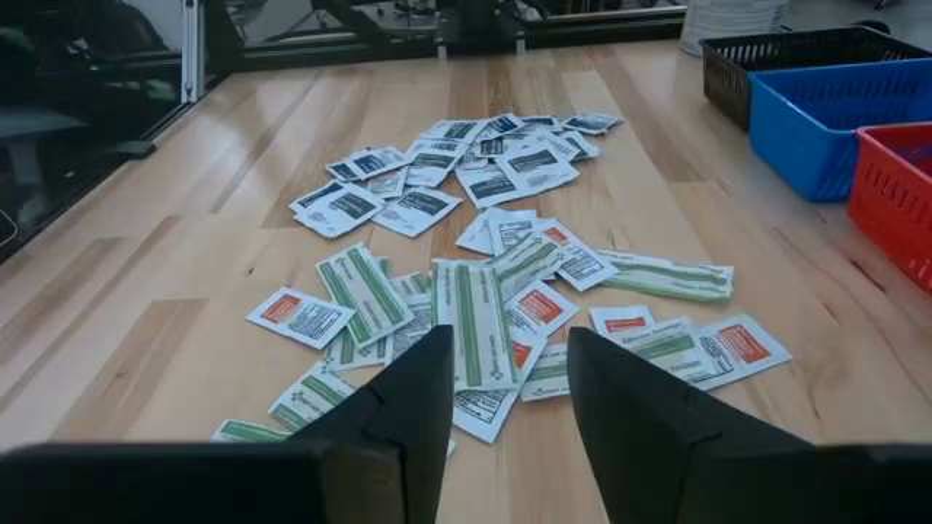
1. Taking the point where the gripper's fingers meet when closed as the origin, give the x, y, z location of the long green-striped strip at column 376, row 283 in cm along the camera axes, x right, y up, z backward.
(-6.6, 0.6, -18.3)
2. vector from the fingertips to the green-striped packet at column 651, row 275, camera axes (x right, y up, z backward), in cm?
(9.9, 1.1, -17.2)
